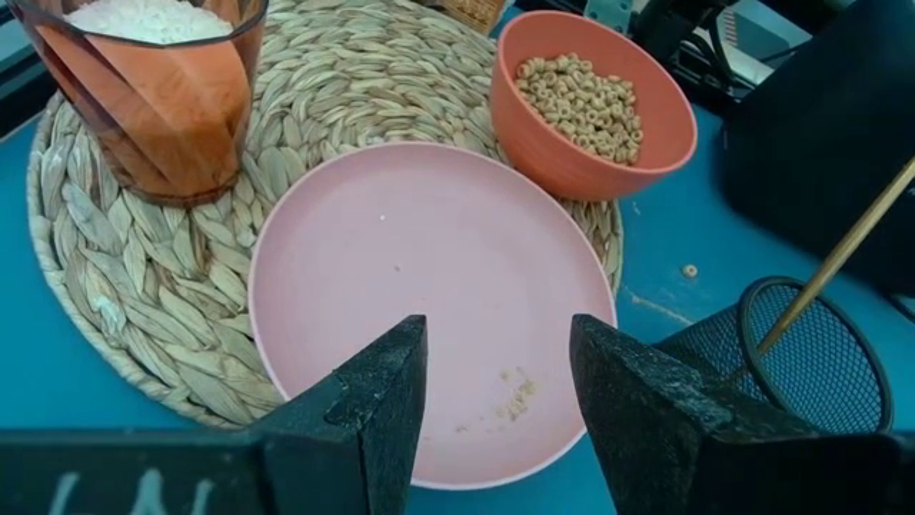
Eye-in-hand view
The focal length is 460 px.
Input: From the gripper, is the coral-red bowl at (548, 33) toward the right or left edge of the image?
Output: right
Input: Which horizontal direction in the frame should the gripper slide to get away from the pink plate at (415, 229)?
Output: right
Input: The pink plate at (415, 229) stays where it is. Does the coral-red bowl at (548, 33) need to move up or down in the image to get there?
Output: down
